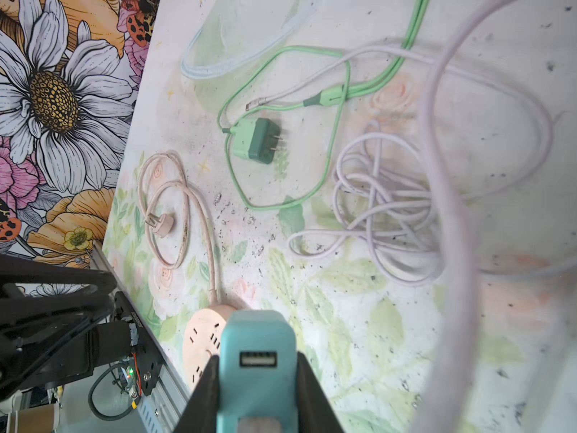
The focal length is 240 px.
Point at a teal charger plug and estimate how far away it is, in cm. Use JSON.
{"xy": [258, 363], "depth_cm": 8.0}
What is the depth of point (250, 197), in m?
0.292
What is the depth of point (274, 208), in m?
0.265
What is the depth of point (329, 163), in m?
0.219
